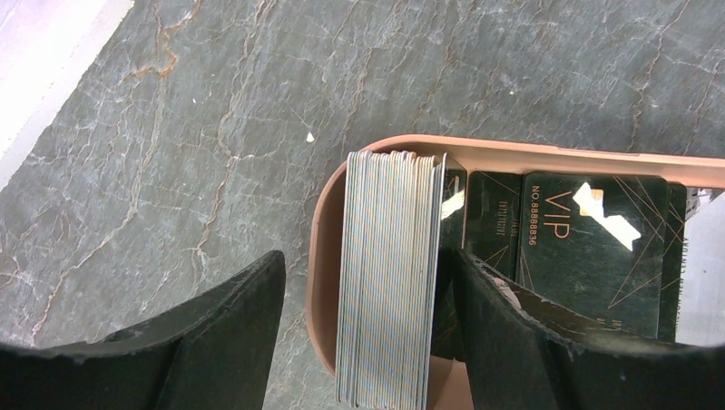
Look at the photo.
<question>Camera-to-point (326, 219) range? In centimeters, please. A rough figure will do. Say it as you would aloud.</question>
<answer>Fifteen centimetres</answer>
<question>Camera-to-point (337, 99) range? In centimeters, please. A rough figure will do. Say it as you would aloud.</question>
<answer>Nineteen centimetres</answer>
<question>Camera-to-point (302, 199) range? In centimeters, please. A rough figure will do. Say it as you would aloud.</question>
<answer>Nineteen centimetres</answer>
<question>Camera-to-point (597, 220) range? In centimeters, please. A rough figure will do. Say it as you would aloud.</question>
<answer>Sixteen centimetres</answer>
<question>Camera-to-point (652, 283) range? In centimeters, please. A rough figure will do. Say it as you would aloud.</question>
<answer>Fifteen centimetres</answer>
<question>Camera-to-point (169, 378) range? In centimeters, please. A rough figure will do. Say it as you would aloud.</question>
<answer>Six centimetres</answer>
